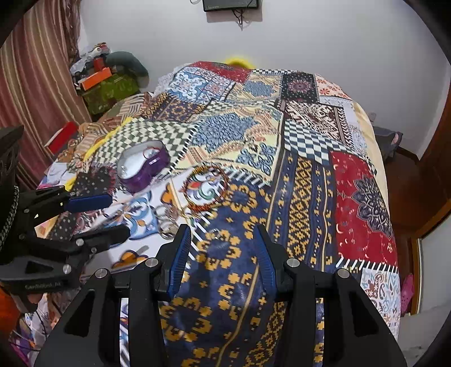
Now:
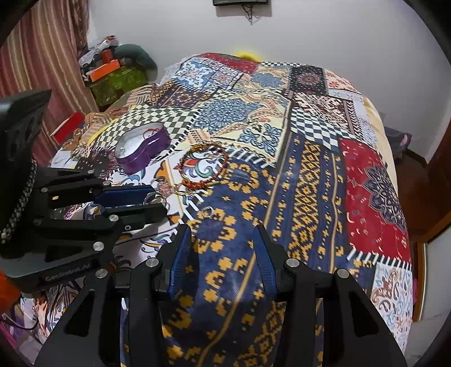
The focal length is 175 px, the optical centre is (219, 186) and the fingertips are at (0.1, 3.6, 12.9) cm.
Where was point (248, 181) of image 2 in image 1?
[248, 201]
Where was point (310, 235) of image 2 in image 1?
[303, 248]
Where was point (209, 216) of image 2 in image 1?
[217, 238]
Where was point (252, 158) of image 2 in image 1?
[250, 178]
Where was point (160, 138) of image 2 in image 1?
[161, 157]
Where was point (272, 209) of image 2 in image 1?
[270, 227]
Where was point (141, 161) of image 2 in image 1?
[143, 180]
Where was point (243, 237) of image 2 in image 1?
[247, 255]
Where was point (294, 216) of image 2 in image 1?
[289, 233]
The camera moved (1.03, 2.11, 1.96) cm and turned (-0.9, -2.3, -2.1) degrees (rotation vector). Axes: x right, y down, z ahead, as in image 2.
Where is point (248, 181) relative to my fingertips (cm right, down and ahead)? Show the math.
Same point in image 1: (248, 201)
Lens distortion: small
With the camera's turn undone = (248, 201) rotated by (0.9, 2.3, 2.1) degrees = (255, 200)
Parallax in y = 200 − 181 = 19 px
Pixels from centre = 200 − 186 = 14 px
Depth = (focal length × move down − pixels from centre × move ahead) ÷ parallax = (175 × 2.11 − 14 × 1.96) ÷ 19 = (369.25 − 27.44) ÷ 19 = 341.81 ÷ 19 = 18.0 cm
Right of the camera = (x − centre x) × depth ÷ focal length = (248 − 219) × 18.0 ÷ 175 = 3.0 cm
Down from the camera = (y − centre y) × depth ÷ focal length = (181 − 186) × 18.0 ÷ 175 = -0.5 cm
Offset = (right, down, depth) − fingertips = (3.0, -0.5, 18.0) − (0.1, 3.6, 12.9) = (2.9, -4.1, 5.1) cm
Between the fingers? no
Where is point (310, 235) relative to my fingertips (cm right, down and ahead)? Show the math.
Same point in image 1: (303, 248)
Lens distortion: too large to triangulate
Depth ≈ 13.0 cm
Right of the camera ≈ 7.8 cm
Down from the camera ≈ 4.1 cm
Offset = (right, down, depth) − fingertips = (7.8, 4.1, 13.0) − (0.1, 3.6, 12.9) = (7.7, 0.5, 0.1) cm
Between the fingers? no
